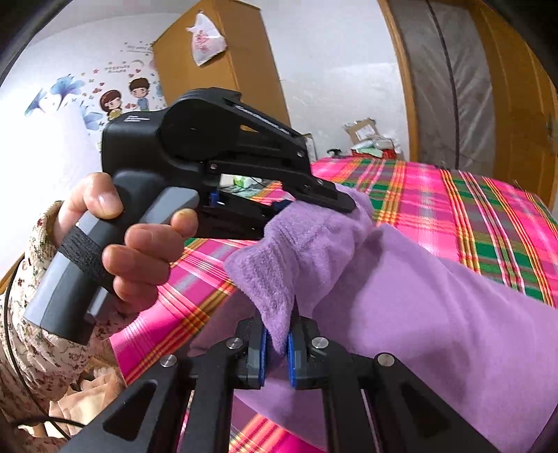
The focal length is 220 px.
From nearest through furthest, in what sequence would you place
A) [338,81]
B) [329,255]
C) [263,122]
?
[263,122]
[329,255]
[338,81]

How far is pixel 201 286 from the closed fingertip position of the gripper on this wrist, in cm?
17.7

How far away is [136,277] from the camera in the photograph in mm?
84

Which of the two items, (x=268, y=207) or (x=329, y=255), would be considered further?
(x=268, y=207)

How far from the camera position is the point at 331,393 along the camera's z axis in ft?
0.166

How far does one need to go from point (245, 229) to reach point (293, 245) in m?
0.058

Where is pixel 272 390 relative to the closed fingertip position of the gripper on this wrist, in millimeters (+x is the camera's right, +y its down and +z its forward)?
(-5, 70, 0)

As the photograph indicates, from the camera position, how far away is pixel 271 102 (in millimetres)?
1340

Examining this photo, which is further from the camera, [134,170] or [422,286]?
[422,286]

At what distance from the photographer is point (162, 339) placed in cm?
20.5

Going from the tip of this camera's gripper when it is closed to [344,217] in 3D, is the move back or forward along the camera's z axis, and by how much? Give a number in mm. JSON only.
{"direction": "forward", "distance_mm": 26}

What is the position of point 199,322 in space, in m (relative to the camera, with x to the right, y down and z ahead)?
(-0.088, 0.088, 0.221)

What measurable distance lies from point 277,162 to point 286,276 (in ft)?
0.239

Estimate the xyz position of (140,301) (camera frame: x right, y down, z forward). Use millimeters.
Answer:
(-71, 29, 92)

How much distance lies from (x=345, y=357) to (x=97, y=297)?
0.109 meters

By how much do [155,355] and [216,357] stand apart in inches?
7.23

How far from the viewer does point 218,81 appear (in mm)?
1060

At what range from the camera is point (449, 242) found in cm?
22.1

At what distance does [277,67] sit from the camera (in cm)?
131.6

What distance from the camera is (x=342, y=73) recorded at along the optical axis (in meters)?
1.126

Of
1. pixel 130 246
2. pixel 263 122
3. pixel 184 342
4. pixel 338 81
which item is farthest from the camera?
pixel 338 81

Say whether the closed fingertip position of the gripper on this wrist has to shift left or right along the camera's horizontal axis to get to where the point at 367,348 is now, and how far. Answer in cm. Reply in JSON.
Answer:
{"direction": "right", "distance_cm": 7.0}

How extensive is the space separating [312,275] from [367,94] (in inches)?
63.44

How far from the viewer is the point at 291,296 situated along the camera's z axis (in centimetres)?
10.4

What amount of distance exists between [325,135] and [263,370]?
1.764 m

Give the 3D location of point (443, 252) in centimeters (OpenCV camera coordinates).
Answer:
(21.1, 1.0, 21.2)

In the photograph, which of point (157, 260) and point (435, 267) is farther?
point (435, 267)
